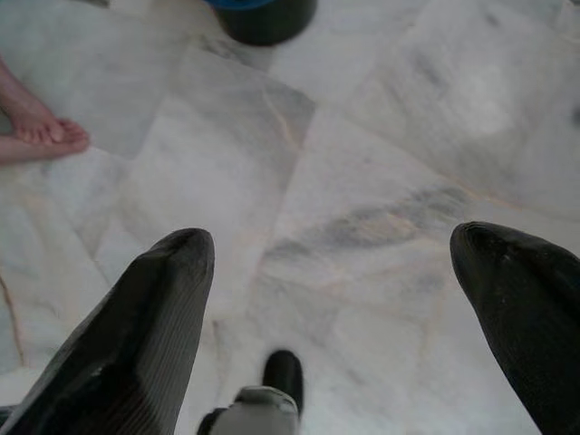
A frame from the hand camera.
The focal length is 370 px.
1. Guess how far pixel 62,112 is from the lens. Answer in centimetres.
83.7 centimetres
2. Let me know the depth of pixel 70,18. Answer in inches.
34.8 inches
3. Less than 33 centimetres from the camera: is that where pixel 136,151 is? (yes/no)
no
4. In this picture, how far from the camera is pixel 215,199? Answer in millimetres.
724 millimetres
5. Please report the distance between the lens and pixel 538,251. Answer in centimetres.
7.2 centimetres
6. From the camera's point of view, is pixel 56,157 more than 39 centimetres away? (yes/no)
yes
